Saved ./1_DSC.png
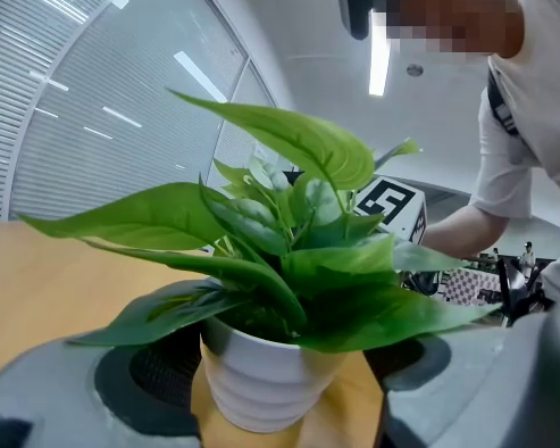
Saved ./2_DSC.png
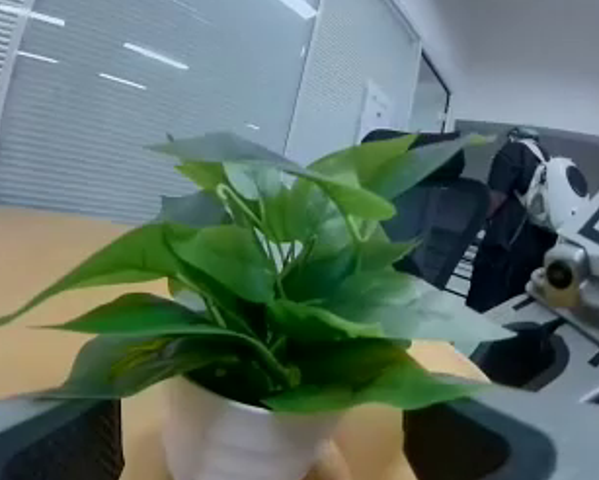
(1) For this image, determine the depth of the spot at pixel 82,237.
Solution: 499 millimetres
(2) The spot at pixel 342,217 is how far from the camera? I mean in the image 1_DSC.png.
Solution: 106 millimetres
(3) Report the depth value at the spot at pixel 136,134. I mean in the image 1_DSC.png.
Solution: 664 millimetres
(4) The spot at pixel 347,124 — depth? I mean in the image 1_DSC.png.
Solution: 2982 millimetres
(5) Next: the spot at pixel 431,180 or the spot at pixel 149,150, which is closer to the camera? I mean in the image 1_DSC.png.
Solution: The spot at pixel 149,150
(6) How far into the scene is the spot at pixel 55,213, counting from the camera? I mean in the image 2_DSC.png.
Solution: 607 millimetres
